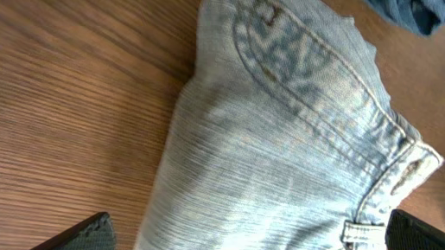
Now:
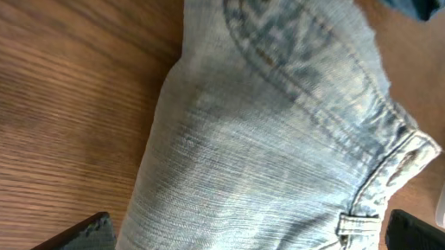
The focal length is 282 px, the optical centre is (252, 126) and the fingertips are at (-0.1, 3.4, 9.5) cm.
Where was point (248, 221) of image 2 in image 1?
[255, 225]
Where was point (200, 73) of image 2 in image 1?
[211, 89]
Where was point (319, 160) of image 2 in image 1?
[322, 169]
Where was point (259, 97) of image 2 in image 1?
[265, 111]
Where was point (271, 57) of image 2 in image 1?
[276, 75]
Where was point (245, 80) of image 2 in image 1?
[252, 96]
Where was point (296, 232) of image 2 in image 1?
[302, 237]
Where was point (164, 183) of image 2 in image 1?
[179, 189]
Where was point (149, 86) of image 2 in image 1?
[166, 100]
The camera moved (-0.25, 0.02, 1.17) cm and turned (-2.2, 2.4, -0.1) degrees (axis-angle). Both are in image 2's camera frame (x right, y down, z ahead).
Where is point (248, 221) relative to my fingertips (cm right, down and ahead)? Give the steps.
Same point in image 1: (255, 225)
Lens distortion: small
With the camera's turn undone = (255, 225) rotated by (2.2, -2.4, 0.1) degrees = (243, 213)
Disparity in y = 213 - 221 = -8 px, too small to triangulate
Estimated depth: about 12.7 cm
Right of the camera = (x - centre x) * depth / focal length = (248 - 252) * 12.7 / 282 = -0.2 cm
Down from the camera = (y - centre y) * depth / focal length = (221 - 126) * 12.7 / 282 = 4.3 cm
From the fingertips = (right, down, depth) - fingertips = (-0.2, 4.3, 12.7) - (-0.1, 3.4, 9.5) = (-0.1, 0.9, 3.2) cm
Is that point where the fingertips would close? no
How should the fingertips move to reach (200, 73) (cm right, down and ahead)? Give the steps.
Same point in image 1: (211, 89)
Lens distortion: small
With the camera's turn undone = (211, 89) rotated by (2.2, -2.4, 0.1) degrees = (199, 78)
Disparity in y = 78 - 73 = 5 px, too small to triangulate
Estimated depth: about 10.6 cm
Right of the camera = (x - centre x) * depth / focal length = (200 - 252) * 10.6 / 282 = -2.0 cm
Down from the camera = (y - centre y) * depth / focal length = (73 - 126) * 10.6 / 282 = -2.0 cm
From the fingertips = (right, down, depth) - fingertips = (-2.0, -2.0, 10.6) - (-0.1, 3.4, 9.5) = (-1.9, -5.4, 1.1) cm
Is that point where the fingertips would close? no
